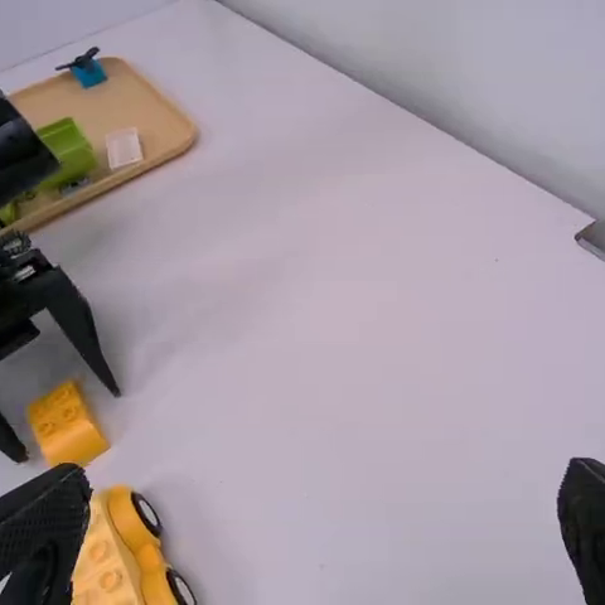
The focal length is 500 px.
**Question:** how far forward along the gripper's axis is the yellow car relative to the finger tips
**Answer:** 8.3 cm

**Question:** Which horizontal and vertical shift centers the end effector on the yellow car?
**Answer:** left 9.5 cm and down 13.7 cm

